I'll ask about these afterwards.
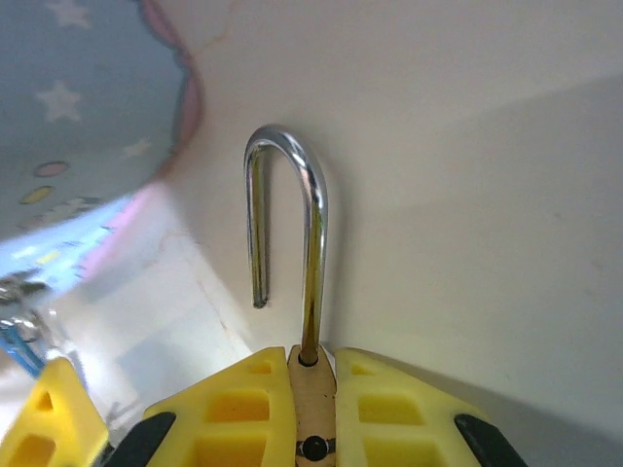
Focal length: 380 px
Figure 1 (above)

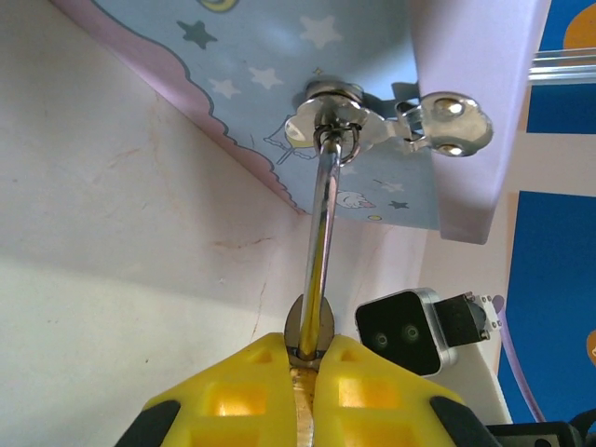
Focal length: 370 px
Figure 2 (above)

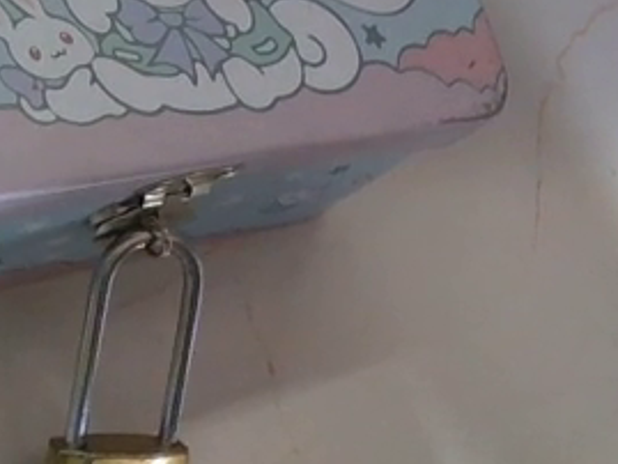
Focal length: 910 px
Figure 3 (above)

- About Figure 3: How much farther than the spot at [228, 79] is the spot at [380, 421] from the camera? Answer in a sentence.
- The spot at [380, 421] is 8.5 cm farther back.
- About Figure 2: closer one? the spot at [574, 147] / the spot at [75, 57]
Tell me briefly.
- Looks like the spot at [75, 57].
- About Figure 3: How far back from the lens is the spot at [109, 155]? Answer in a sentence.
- The spot at [109, 155] sits about 15.2 cm away.
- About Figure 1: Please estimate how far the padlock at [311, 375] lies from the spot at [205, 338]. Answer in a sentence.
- I'd say 7.1 cm.
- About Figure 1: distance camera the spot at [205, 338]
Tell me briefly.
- 14.2 cm.
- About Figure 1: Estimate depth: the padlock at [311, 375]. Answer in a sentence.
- Its depth is about 8.3 cm.
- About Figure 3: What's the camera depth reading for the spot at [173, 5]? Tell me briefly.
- Approximately 16.9 cm.
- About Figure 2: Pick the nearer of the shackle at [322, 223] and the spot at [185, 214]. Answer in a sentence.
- The shackle at [322, 223] is closest.
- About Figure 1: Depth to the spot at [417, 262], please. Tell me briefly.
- 7.0 cm from the camera.
